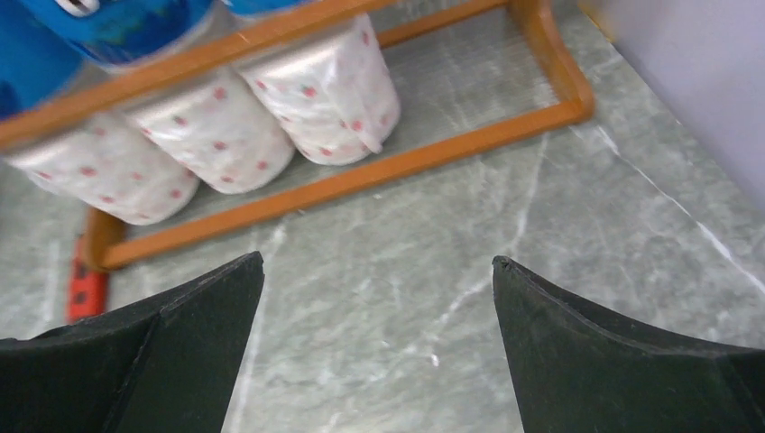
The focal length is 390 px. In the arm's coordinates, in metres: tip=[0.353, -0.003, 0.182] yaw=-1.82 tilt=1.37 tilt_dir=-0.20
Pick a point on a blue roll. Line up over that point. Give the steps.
Blue roll: pixel (41, 65)
Going straight down, the gripper lands at: (441, 343)
Error right in the image ≈ -0.244 m
Error up in the image ≈ 0.167 m
Image right, in the arm's axes = (cos(yaw), sin(yaw)) = (cos(-1.82), sin(-1.82)) = (-0.247, -0.969)
Image up, in the arm's axes = (-sin(yaw), cos(yaw)) = (0.969, -0.247)
Move = error right · image right + error up · image up = -0.244 · (-0.247, -0.969) + 0.167 · (0.969, -0.247) = (0.222, 0.195) m
New position = tip + move = (0.353, -0.003) + (0.222, 0.195) = (0.575, 0.192) m
Distance to move = √(0.222² + 0.195²) = 0.295 m
Lined up already (within 0.02 m)? 0.295 ≥ 0.02, so no
